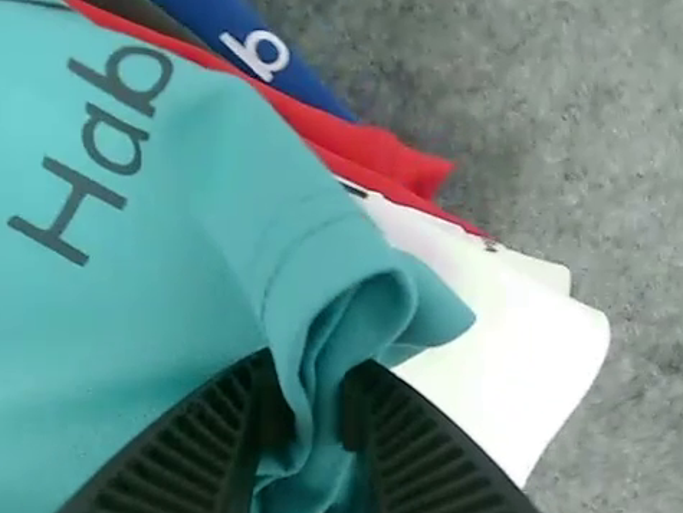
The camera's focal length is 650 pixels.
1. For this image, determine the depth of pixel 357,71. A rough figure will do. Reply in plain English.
22 centimetres from the camera.
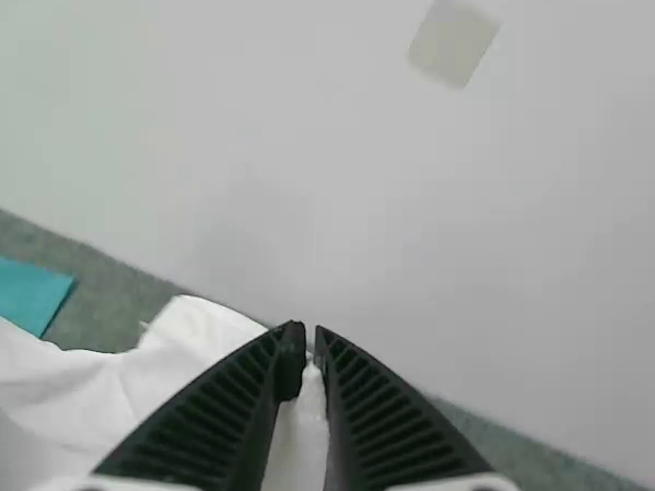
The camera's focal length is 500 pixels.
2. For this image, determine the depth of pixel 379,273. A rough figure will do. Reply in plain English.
55 centimetres from the camera.
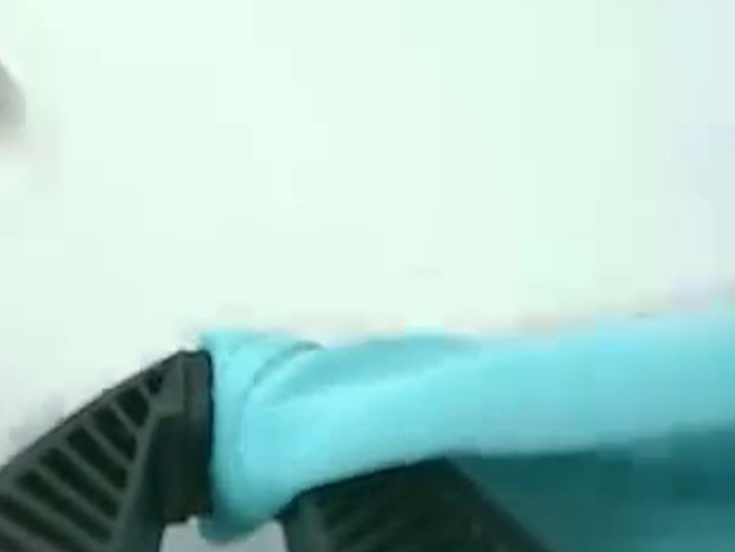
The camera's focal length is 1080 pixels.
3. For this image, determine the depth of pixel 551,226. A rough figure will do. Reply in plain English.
55 centimetres from the camera.
